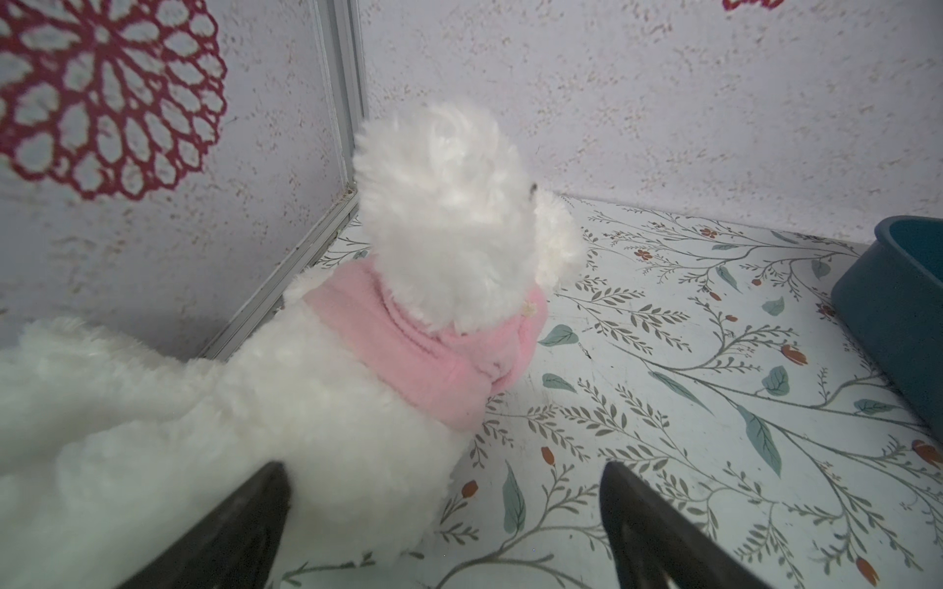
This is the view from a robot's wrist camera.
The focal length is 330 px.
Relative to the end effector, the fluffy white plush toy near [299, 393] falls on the left.
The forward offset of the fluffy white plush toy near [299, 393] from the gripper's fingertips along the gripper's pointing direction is 1.2 centimetres.
